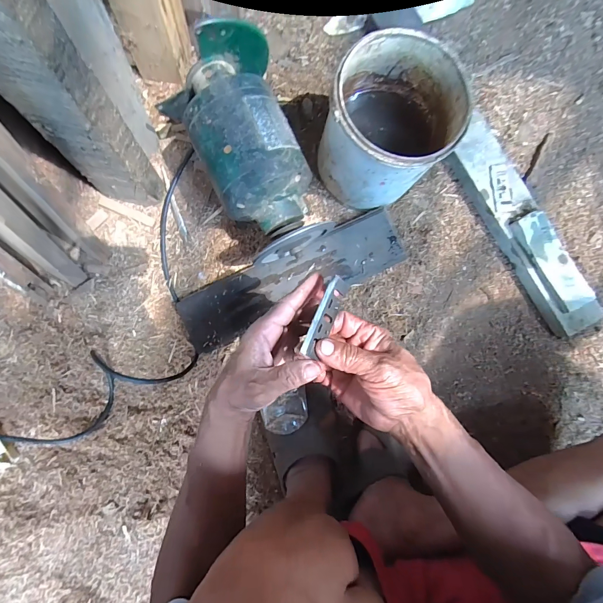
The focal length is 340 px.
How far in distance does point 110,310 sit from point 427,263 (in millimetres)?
552

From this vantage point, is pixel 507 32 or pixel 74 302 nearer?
pixel 74 302

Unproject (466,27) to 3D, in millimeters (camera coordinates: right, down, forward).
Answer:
(316, -525, 652)

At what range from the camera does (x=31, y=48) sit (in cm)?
31.4

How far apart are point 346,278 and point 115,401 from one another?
44.1cm

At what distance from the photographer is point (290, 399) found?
0.544 m

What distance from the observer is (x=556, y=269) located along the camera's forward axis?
0.563 metres

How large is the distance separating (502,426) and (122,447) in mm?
647

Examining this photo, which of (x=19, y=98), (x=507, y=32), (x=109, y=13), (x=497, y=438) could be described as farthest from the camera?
(x=507, y=32)

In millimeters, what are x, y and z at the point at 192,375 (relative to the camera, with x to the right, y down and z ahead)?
(-183, 123, 572)

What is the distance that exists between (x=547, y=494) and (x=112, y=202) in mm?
757

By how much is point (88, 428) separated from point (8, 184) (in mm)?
394

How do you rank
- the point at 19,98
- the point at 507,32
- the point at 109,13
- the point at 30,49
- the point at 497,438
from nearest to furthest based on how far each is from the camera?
the point at 30,49 < the point at 19,98 < the point at 109,13 < the point at 497,438 < the point at 507,32

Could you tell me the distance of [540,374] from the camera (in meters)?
0.598

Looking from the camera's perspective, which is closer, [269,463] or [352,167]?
[352,167]

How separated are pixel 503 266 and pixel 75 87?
672mm

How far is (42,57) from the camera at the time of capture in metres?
0.324

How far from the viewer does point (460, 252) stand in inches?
23.94

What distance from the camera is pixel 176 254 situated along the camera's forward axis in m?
0.585

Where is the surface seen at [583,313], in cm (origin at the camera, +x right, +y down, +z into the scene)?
(47.3, 2.0, 57.2)

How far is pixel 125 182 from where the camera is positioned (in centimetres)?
51.8

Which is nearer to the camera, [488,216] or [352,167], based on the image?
[352,167]

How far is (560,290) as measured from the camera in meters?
0.566
